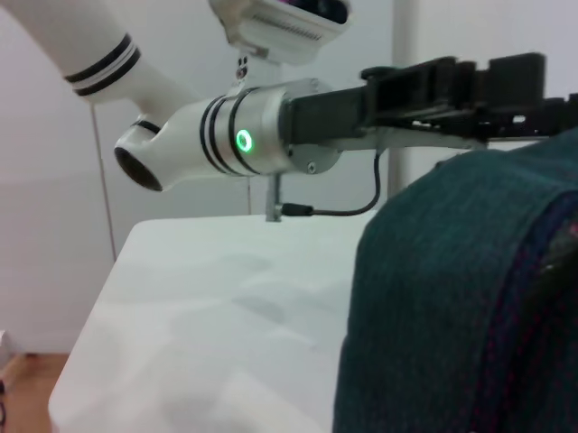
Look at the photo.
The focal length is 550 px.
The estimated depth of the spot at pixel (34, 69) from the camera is 1.101 m.
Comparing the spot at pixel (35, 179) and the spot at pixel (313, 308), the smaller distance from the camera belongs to the spot at pixel (313, 308).
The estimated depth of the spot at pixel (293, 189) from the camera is 1.179 m.
